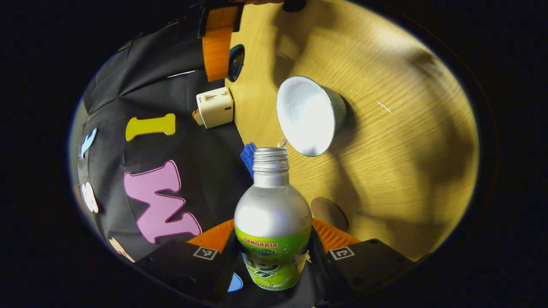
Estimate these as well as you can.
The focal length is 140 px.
Prompt: How far off is the open teacup seen at (310, 115) from whoever took this picture?
Response: Approximately 5.3 inches.

Prompt: What's the camera depth reading for the surface at (203, 170)?
Response: Looks like 19.1 inches.

Prompt: Report the depth difference of the surface at (163, 157) with respect to the surface at (365, 175).
Response: That's about 11.4 inches.

Prompt: So how far is the surface at (163, 157) from the surface at (375, 214)?
Response: It comes to 25.9 inches.

